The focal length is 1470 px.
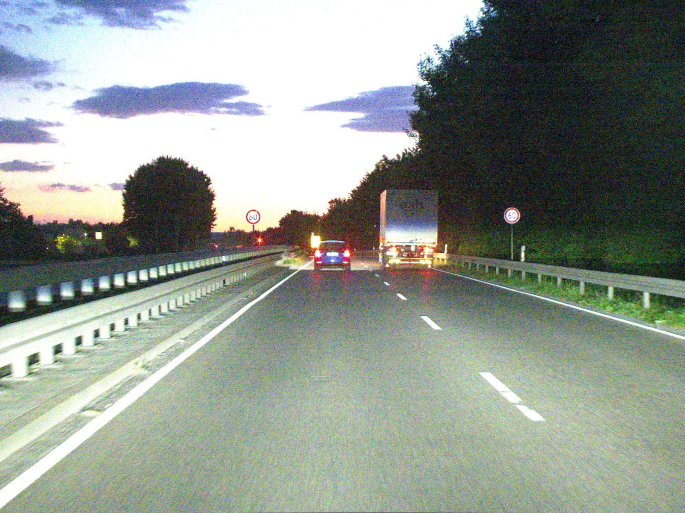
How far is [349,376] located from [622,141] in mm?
29735

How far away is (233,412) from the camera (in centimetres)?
1307

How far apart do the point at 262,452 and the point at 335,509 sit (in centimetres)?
222

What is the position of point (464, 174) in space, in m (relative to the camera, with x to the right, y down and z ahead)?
(6.65, -4.43, 79.91)

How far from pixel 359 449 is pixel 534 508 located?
253cm

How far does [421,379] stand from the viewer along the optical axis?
1613 centimetres

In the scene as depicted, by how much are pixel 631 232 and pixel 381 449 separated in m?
34.7

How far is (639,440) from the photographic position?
37.5 ft

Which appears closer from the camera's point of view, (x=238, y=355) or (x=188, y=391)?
(x=188, y=391)

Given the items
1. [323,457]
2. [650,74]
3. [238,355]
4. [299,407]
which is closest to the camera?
[323,457]

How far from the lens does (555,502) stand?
865 centimetres

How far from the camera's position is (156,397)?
1416 centimetres

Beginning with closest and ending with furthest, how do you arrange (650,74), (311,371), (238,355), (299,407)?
(299,407) → (311,371) → (238,355) → (650,74)

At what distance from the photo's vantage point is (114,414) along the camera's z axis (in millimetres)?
12801

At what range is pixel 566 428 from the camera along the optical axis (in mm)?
12020

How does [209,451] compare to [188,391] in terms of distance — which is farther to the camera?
[188,391]

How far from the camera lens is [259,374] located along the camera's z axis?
16.6 meters

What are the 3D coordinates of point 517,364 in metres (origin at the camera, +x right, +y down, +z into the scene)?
(2.16, 1.33, 18.11)

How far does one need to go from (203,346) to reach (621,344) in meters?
6.12

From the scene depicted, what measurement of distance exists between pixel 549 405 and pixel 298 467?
435 centimetres

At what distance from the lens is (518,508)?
8.46 metres

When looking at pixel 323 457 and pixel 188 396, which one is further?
pixel 188 396

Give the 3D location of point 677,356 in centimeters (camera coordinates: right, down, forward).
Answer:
(448, 133, 1960)
